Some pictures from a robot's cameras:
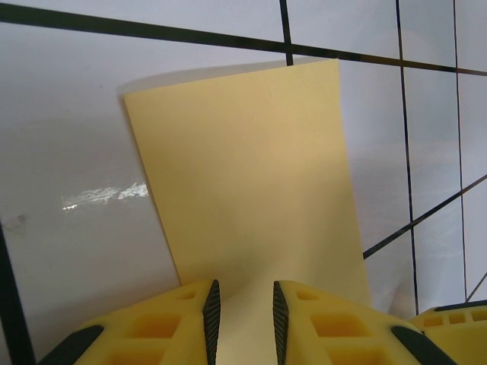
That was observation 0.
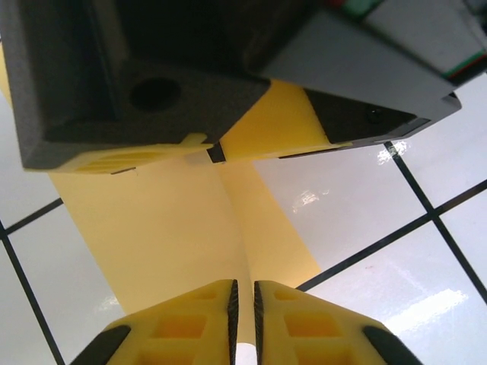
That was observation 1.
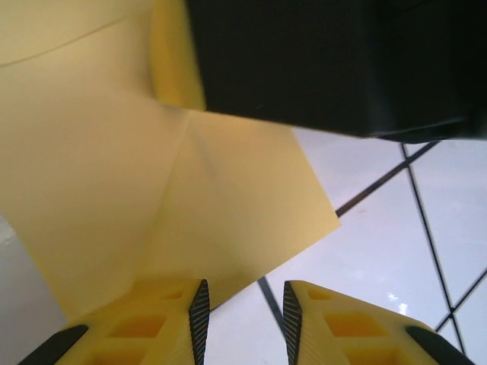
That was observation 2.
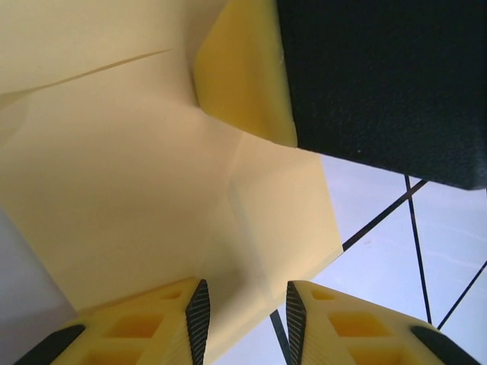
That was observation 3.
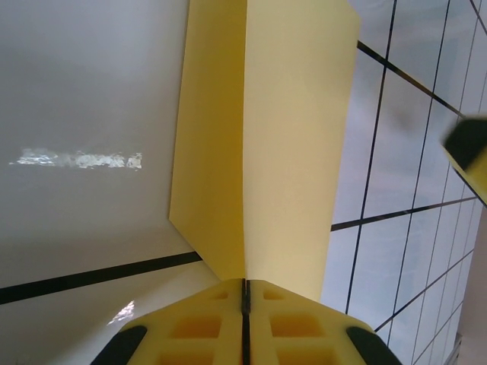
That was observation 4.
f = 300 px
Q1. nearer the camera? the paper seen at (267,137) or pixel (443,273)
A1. the paper seen at (267,137)

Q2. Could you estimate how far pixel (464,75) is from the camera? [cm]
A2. 31.0 centimeters

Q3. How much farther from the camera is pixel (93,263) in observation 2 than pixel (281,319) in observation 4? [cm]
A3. 2.0 centimeters

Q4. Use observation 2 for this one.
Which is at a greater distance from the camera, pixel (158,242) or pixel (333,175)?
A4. pixel (333,175)

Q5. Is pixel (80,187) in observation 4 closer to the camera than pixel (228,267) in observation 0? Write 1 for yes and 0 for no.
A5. 1

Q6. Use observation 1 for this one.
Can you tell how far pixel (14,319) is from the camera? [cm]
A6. 15.6 centimeters

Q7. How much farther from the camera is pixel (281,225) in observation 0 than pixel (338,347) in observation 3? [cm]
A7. 6.0 centimeters

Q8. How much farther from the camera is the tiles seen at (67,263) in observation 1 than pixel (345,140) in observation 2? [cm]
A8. 2.1 centimeters

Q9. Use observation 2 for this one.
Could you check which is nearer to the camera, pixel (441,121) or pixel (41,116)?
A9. pixel (441,121)

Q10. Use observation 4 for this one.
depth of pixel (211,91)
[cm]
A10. 8.4 centimeters

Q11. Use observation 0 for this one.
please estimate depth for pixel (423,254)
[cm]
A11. 20.5 centimeters

